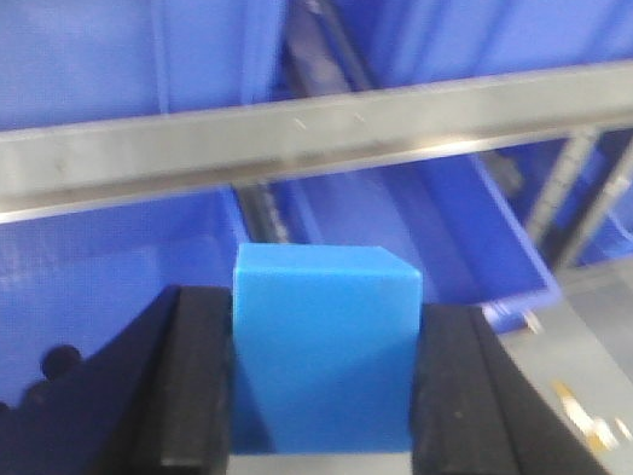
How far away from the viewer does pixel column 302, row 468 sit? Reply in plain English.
Estimated at 1035 millimetres.
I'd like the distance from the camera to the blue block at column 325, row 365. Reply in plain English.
It's roughly 119 millimetres from the lens.
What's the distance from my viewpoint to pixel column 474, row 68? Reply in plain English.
638 millimetres from the camera.
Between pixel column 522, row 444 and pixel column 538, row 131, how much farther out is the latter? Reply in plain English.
Roughly 625 millimetres farther from the camera.
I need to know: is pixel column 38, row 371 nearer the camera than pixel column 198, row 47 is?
no
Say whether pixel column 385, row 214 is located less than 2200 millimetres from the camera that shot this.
yes
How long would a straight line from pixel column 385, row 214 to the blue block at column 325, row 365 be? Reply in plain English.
About 920 millimetres apart.
